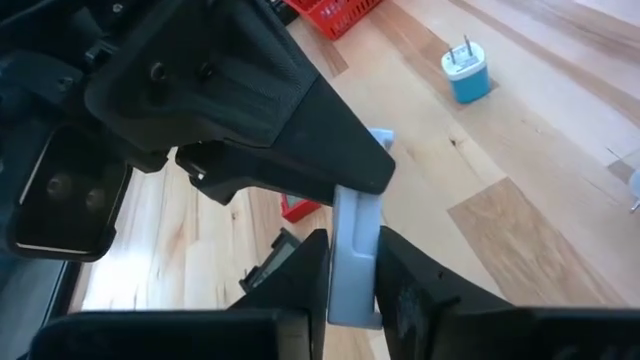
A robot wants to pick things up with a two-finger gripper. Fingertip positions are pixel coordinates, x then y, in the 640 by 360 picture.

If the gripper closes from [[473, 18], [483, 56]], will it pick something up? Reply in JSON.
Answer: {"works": false, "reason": "misses"}

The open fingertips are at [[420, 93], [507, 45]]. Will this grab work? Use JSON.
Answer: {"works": true}

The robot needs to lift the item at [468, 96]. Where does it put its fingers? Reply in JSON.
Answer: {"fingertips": [[436, 88], [503, 65]]}

